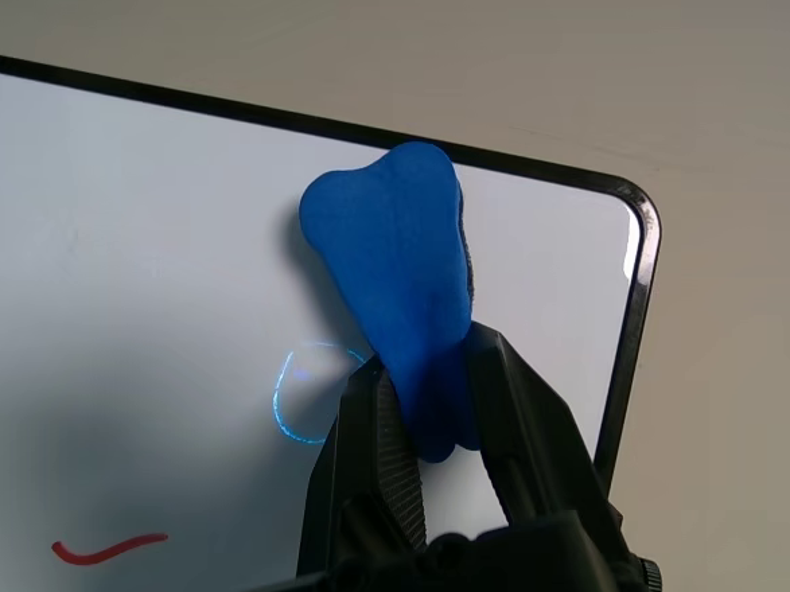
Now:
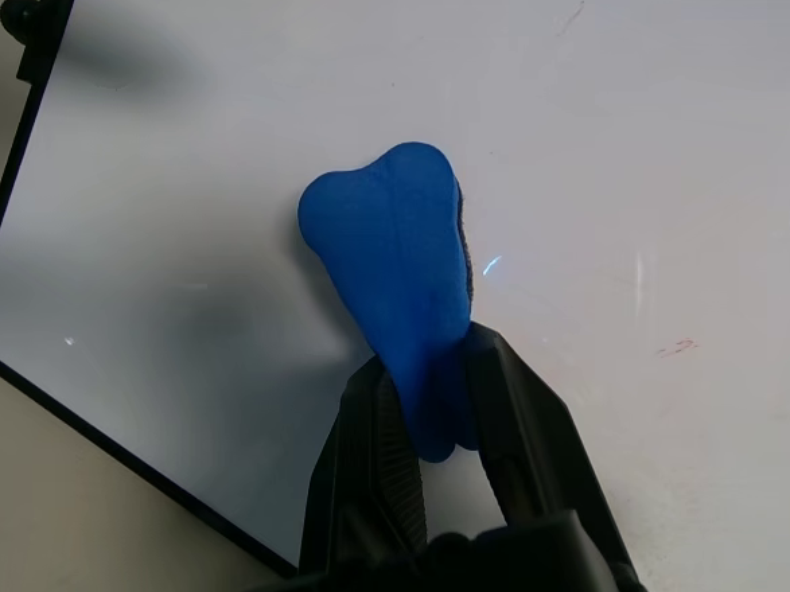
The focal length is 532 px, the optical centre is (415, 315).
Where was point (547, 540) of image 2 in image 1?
on the gripper
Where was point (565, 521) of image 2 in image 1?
on the gripper
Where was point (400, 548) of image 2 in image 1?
on the gripper
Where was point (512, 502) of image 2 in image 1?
on the gripper
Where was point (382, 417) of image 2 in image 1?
on the gripper
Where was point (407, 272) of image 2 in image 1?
moved
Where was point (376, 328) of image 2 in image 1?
moved
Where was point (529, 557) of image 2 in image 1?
on the gripper
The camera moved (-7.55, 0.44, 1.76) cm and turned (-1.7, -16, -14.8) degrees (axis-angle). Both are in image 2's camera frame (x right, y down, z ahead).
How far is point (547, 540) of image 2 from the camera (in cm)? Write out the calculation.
In image 1: it moves with the camera, so can't triangulate
Estimated depth ~ 6.3 cm
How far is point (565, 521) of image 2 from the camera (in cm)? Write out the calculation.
In image 1: it moves with the camera, so can't triangulate
Estimated depth ~ 6.4 cm
